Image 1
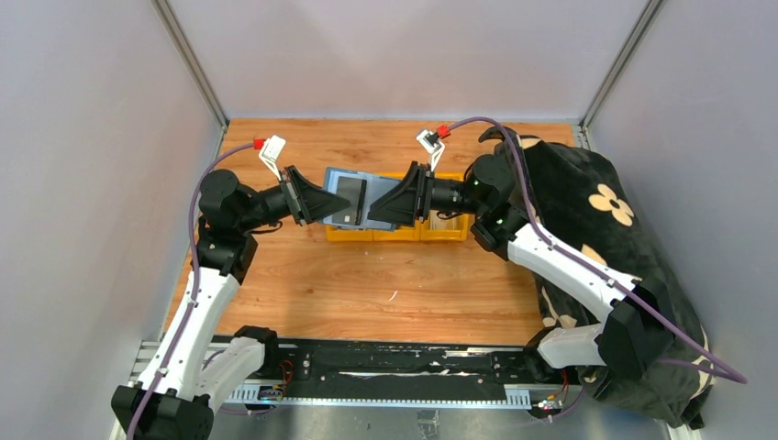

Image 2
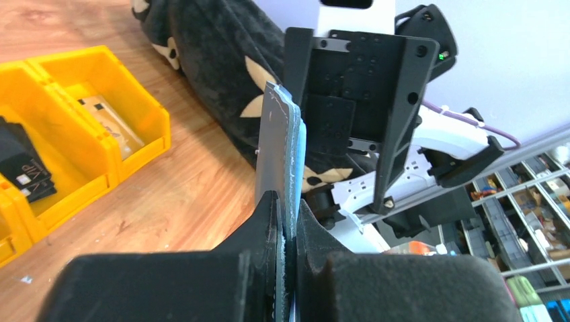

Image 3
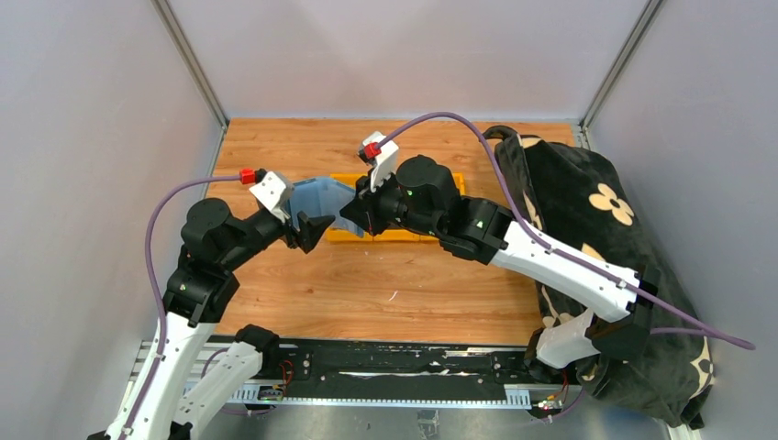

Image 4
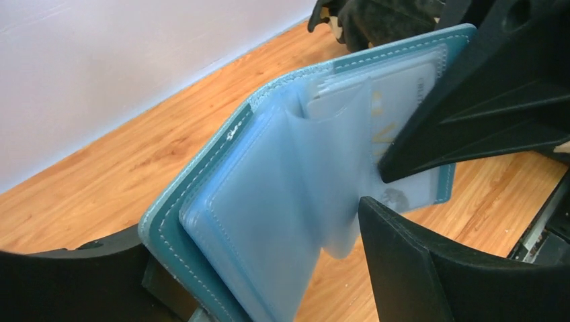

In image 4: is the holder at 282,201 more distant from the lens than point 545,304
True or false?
True.
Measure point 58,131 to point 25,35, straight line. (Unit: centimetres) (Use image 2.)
Approximately 19.4 cm.
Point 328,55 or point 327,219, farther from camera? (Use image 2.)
Point 327,219 lies farther out.
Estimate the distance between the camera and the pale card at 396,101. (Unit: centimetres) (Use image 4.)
12.3 cm from the camera.
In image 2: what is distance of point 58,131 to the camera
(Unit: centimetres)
Somewhere near 37.4 cm.
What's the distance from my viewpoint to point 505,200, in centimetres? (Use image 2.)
Roughly 447.9 cm from the viewpoint.
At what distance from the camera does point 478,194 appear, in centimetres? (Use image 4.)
Depth: 49.9 cm.
